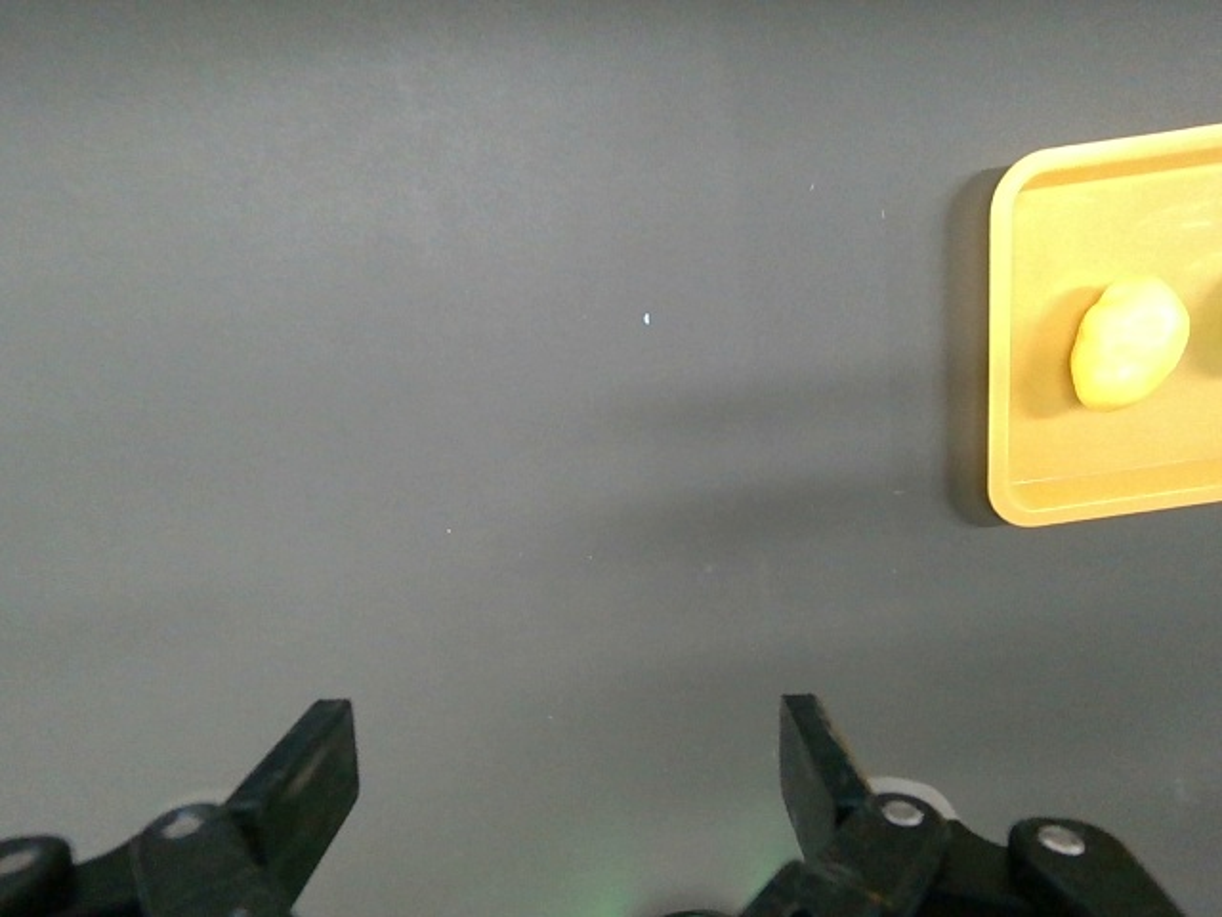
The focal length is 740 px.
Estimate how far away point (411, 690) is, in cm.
60.9
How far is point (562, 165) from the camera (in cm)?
49.6
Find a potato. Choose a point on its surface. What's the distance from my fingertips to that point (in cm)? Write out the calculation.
Where the fingertips would meet: at (570, 746), depth ~ 16.4 cm
Potato: at (1127, 346), depth ~ 49.4 cm
Ahead = object depth - fingertip depth = 49.4 - 16.4 = 33.0 cm
Right of the fingertips ~ 35.4 cm
Down from the fingertips ~ -14.3 cm
Straight-line distance = sqrt(ahead**2 + right**2 + down**2) = sqrt(33.0**2 + 35.4**2 + (-14.3)**2) = 50.5 cm
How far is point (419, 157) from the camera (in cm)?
49.4
